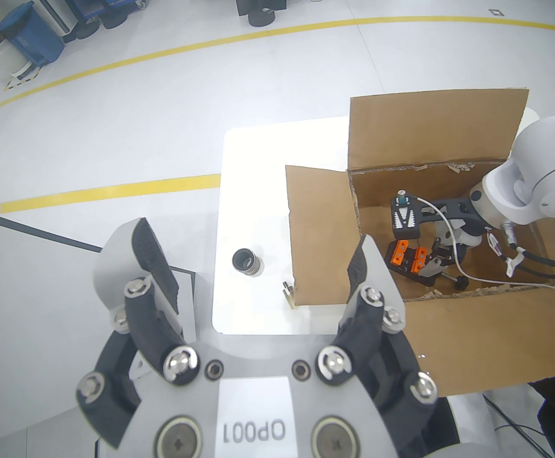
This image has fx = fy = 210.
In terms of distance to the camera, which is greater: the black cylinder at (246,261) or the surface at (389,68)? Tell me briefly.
The surface at (389,68), it's more distant.
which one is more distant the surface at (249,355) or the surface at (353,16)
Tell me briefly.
The surface at (353,16), it's more distant.
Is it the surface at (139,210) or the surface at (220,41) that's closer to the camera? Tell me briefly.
The nearer one is the surface at (139,210).
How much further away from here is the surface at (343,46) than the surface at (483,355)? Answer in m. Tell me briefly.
1.38 meters farther.
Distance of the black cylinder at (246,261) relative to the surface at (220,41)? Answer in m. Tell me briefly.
Close to 2.27 meters.
